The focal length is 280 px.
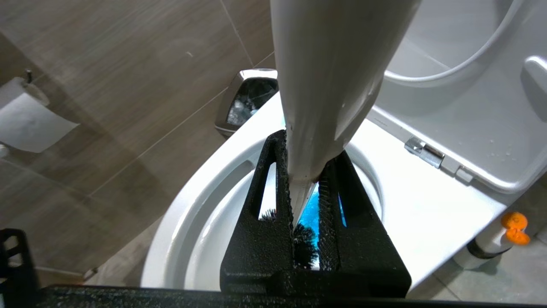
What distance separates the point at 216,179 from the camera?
0.508 metres

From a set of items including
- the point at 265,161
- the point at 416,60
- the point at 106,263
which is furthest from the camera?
the point at 106,263

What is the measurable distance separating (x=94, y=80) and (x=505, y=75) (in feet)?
2.407

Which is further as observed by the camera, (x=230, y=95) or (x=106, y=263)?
(x=106, y=263)

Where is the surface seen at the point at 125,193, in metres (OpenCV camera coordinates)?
(-0.458, 0.118, 0.842)

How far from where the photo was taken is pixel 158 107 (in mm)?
745

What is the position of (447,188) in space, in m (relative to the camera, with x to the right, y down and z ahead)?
(0.233, 0.045, 0.367)

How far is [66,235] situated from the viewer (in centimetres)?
81.5

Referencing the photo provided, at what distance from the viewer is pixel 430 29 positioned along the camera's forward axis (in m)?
0.295

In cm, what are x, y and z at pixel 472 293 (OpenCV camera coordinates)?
(45.8, 31.9, 62.4)

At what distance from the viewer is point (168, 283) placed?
1.430 ft

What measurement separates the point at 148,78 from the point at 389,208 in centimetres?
62.6

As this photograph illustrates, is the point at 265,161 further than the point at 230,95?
No

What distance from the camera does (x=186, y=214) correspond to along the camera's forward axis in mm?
485

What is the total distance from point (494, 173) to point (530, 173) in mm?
37

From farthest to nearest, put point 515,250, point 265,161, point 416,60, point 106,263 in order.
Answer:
point 106,263
point 515,250
point 416,60
point 265,161

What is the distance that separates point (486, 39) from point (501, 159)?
129 mm

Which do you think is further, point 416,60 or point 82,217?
point 82,217

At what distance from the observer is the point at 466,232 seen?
33.7 centimetres

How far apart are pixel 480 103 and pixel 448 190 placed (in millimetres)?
136

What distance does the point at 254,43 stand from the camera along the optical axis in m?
0.786

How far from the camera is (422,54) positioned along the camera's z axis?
314 mm

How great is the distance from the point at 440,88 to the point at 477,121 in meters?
0.051
